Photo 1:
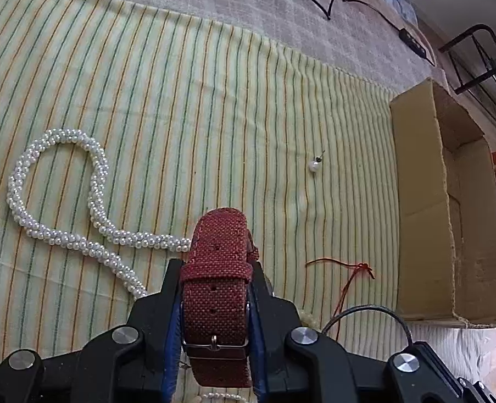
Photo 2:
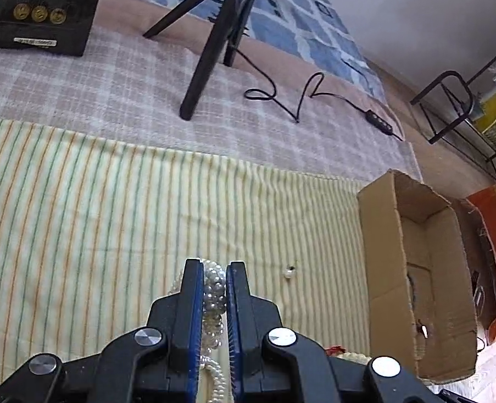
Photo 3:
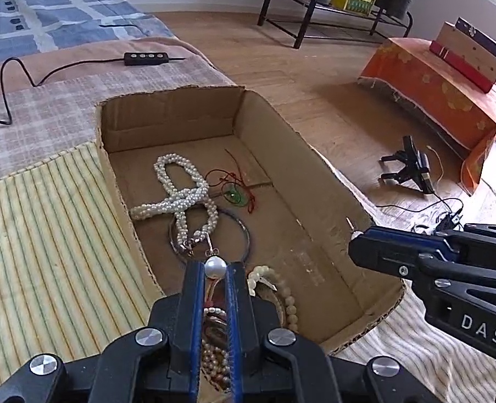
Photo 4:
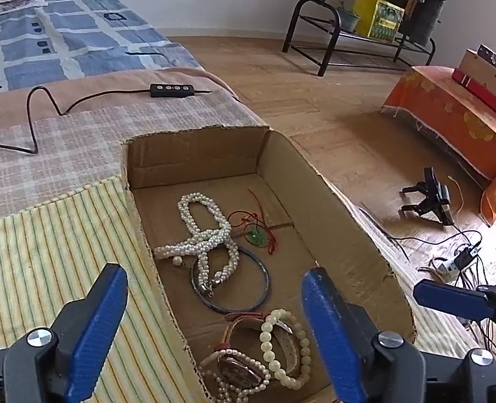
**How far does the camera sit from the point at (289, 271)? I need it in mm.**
306

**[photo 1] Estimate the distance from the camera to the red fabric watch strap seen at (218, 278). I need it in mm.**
96

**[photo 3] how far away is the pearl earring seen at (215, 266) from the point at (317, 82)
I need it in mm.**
1428

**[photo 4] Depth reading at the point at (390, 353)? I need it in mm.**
73

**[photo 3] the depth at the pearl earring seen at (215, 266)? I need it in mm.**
121

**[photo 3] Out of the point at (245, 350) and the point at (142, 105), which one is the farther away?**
point at (142, 105)

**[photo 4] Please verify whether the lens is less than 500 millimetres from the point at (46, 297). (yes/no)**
yes

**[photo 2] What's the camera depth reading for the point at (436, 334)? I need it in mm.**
391

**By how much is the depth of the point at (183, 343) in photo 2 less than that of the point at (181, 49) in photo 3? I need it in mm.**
457

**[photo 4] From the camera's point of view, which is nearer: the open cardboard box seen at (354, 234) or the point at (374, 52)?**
open cardboard box seen at (354, 234)

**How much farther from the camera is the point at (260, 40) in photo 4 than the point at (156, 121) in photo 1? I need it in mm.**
1689

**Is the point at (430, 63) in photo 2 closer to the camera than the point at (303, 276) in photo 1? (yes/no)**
no

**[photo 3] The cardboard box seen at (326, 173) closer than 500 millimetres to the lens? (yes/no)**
yes

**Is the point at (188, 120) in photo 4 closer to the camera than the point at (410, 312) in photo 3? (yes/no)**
no

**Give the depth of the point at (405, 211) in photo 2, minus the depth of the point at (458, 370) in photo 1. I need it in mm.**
144

